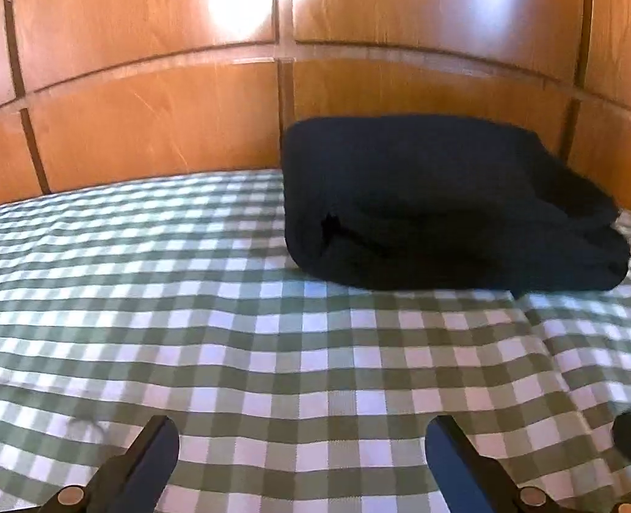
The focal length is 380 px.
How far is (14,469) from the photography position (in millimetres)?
131

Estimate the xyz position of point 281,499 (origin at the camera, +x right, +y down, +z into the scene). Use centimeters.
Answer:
(-1.4, 10.0, 13.3)

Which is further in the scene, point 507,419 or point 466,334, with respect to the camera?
point 466,334

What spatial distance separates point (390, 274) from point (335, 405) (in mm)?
95

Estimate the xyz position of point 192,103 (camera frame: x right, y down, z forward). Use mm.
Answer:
(-153, -200, 436)

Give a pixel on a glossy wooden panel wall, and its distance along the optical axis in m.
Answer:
(286, 9), 0.372 m

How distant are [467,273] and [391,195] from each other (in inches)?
2.87

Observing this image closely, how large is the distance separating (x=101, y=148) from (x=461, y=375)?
0.523 m

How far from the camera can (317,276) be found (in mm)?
234

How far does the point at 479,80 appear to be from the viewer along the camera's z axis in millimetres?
410

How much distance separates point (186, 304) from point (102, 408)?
90 millimetres

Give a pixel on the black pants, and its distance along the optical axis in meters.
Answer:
(444, 204), 0.226 meters

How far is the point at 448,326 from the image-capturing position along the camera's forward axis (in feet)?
0.707

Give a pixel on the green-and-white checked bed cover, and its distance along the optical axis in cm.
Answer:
(250,351), 20.7 cm

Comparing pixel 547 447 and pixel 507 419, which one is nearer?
pixel 547 447

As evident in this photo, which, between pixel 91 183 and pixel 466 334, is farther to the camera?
pixel 91 183

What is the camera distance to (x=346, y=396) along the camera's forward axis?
0.179 meters

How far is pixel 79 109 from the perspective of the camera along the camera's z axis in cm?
42.6

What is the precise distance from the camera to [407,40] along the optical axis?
1.277 feet

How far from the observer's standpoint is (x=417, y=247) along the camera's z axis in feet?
0.749
